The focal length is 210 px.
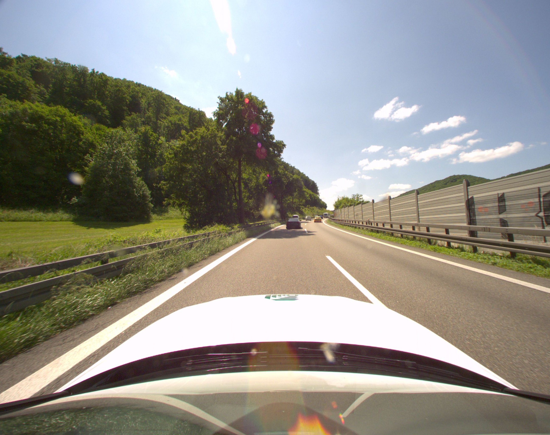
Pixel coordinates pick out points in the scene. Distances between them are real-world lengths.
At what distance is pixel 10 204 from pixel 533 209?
60.1 m

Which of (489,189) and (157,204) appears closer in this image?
(489,189)

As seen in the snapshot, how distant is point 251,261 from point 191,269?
6.32 ft

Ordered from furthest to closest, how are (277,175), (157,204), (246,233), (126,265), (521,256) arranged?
(157,204) → (277,175) → (246,233) → (521,256) → (126,265)

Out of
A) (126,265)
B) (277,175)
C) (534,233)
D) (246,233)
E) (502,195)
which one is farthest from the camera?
(277,175)

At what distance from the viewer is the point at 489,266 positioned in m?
6.24

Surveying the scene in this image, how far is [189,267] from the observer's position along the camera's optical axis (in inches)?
252

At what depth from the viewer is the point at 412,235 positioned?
11.5m

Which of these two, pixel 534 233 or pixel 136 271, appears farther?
pixel 534 233

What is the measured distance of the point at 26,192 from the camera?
111 ft

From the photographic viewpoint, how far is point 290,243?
1186cm

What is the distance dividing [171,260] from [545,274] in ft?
32.1

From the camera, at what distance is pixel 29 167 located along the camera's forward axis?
114ft

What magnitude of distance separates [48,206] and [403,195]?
55194 millimetres

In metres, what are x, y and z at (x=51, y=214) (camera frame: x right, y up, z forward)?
(-33.70, 0.22, 30.47)

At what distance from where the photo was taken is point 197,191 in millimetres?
23770

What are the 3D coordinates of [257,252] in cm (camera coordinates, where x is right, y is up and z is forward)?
(-95, -156, 905)

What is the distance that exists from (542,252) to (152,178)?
68470 millimetres

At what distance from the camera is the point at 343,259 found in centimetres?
751

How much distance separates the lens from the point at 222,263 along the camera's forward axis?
22.4 feet

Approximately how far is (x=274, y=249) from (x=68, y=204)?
1990 inches

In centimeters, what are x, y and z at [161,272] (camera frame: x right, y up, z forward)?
(-298, -142, 522)

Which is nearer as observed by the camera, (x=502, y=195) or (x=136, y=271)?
(x=136, y=271)
